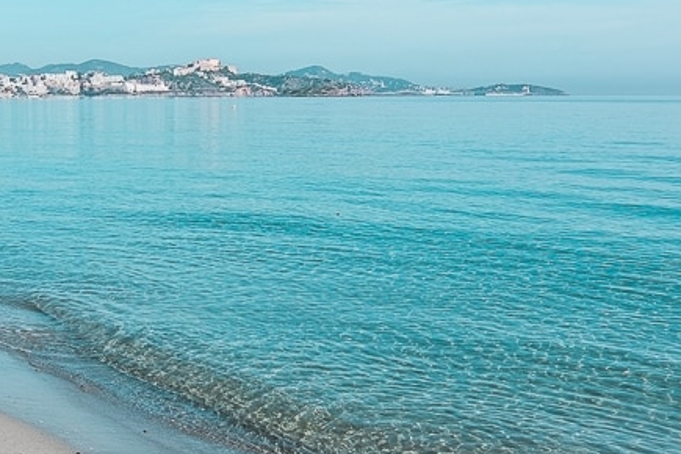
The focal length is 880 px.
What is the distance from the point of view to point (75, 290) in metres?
17.3

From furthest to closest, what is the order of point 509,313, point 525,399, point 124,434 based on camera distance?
point 509,313 > point 525,399 > point 124,434

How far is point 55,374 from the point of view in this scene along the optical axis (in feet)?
39.1

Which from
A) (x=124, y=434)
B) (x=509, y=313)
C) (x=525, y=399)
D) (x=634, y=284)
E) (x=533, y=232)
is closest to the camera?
(x=124, y=434)

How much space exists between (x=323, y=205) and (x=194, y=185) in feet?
31.5

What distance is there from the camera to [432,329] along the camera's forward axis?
1526 cm

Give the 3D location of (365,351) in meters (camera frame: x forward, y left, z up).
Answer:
(13.79, -0.33, -1.91)

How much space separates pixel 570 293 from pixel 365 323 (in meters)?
5.02

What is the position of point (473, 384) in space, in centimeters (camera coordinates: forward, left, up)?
(1247, -173, -213)

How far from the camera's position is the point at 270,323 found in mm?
15309

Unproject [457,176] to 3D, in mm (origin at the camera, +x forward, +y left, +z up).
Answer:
(42989, -5225, 2350)

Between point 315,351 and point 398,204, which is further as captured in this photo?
point 398,204

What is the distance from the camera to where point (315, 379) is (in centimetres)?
1234

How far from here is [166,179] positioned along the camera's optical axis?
42473mm

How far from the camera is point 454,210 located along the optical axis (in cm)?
3057

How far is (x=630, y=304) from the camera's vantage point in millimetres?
17840

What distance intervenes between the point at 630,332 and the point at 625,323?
24.4 inches

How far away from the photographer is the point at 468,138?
246 ft

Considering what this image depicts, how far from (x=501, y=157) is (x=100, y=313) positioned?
4123 centimetres

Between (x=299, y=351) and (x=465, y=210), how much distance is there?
1771cm

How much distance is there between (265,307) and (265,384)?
14.5 ft

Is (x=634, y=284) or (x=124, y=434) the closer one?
(x=124, y=434)

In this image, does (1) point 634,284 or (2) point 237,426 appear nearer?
(2) point 237,426
